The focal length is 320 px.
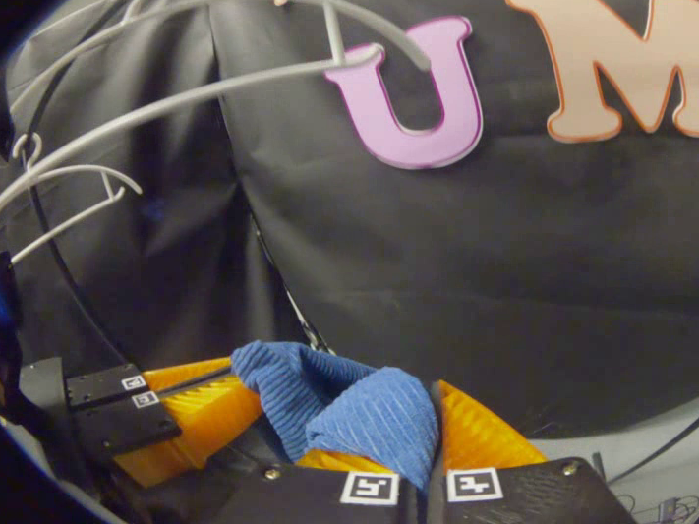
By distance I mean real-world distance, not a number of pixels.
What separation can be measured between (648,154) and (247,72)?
32.95 inches

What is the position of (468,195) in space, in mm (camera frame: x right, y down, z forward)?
(197, -129, 490)

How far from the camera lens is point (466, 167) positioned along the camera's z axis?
466mm

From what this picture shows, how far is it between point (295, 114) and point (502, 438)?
676mm

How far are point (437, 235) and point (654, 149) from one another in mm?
419

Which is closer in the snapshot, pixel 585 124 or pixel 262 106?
pixel 585 124

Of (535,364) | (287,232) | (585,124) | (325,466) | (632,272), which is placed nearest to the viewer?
(325,466)

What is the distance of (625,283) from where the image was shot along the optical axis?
391 millimetres

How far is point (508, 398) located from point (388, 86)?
0.891m

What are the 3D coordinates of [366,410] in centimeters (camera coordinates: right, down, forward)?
(0.3, 6.2, 10.5)

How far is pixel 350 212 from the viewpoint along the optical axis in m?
0.639

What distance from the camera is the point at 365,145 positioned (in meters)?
0.541

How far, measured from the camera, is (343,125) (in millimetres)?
546

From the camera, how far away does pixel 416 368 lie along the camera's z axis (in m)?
0.811

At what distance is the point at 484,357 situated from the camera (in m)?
0.664

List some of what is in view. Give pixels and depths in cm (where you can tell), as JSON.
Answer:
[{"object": "bare white hanger", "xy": [200, 96]}, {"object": "cloth", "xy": [357, 406], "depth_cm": 10.8}]

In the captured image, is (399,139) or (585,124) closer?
(585,124)

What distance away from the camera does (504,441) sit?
8.1 cm
